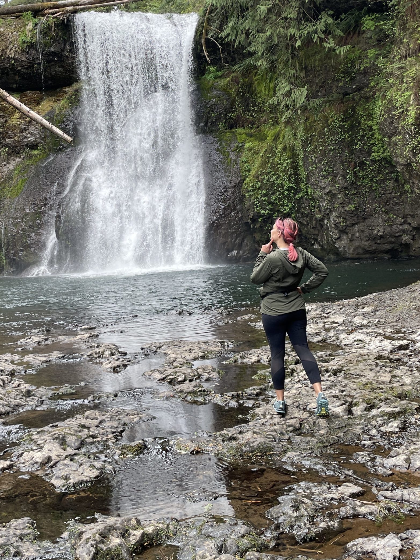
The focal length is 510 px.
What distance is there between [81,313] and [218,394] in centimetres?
664

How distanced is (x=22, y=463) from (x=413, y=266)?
14190mm

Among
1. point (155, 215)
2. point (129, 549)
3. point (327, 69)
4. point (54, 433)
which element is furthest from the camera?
point (155, 215)

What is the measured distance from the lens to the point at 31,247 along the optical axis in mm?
21205

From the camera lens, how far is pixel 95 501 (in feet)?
12.3

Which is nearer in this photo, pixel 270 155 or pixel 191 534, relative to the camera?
pixel 191 534

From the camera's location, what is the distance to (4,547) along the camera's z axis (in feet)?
10.3

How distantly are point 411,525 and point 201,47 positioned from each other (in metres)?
22.1

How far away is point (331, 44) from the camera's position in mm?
15724

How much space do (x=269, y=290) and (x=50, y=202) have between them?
722 inches

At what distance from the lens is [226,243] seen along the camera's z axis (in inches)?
800

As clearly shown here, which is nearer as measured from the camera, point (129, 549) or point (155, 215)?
point (129, 549)

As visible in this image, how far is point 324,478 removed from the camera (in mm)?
3827

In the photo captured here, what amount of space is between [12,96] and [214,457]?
2317cm

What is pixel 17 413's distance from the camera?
5598 mm

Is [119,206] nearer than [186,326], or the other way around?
[186,326]

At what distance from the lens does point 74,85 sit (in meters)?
23.3

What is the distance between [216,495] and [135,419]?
172cm

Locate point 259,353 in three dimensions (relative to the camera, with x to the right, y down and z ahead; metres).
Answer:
(0.71, 1.06, 7.45)

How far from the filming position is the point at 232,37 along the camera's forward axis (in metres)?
18.8

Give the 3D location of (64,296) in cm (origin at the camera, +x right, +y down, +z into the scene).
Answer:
(-413, 46, 1428)

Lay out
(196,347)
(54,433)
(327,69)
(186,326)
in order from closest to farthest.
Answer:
(54,433), (196,347), (186,326), (327,69)

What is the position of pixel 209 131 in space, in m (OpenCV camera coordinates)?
(-0.03, -6.46, 21.88)
